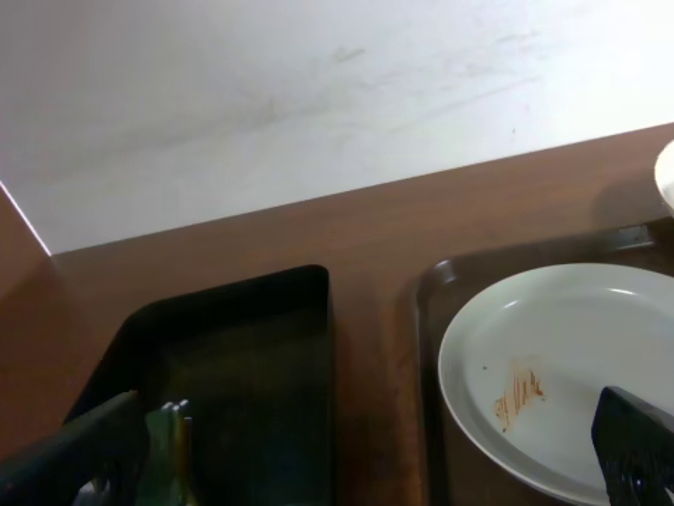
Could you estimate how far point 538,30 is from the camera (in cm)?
50.2

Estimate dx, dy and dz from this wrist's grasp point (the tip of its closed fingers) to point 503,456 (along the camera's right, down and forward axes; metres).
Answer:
(0.086, 0.079, 0.151)

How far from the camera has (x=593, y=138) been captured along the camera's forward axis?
560 millimetres

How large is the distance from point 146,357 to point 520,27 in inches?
20.41

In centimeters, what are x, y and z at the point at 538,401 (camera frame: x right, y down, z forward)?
(12.5, 9.2, 27.2)

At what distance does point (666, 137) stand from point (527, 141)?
16.0cm

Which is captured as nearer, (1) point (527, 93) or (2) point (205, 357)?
(2) point (205, 357)

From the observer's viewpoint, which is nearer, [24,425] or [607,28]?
[24,425]

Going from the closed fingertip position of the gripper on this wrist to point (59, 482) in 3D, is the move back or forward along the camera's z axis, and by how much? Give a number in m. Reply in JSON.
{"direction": "back", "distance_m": 0.023}

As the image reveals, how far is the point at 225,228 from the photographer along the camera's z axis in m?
0.623

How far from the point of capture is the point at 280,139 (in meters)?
0.592

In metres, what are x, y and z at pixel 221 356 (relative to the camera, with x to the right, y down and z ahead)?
(-0.098, 0.088, 0.397)

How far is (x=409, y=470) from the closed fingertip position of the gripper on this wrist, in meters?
0.193

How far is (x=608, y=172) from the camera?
0.481m

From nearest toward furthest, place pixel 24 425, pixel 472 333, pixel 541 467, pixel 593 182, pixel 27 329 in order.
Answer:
pixel 541 467, pixel 472 333, pixel 24 425, pixel 593 182, pixel 27 329

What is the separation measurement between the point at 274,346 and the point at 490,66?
1.326 feet

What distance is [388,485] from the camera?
0.844 ft

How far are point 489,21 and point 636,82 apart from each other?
19.9 cm

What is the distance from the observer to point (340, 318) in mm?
397

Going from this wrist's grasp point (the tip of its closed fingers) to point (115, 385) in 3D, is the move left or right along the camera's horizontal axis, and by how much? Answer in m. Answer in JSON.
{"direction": "left", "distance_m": 0.180}

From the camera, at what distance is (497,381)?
291 millimetres

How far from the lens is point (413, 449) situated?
0.889ft

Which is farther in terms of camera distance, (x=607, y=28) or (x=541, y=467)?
(x=607, y=28)

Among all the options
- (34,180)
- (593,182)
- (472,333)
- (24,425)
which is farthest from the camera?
(34,180)

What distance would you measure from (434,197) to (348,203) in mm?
113

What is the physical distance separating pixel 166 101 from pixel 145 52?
5.8cm

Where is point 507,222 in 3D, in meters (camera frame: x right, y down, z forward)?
(0.174, -0.031, 0.452)
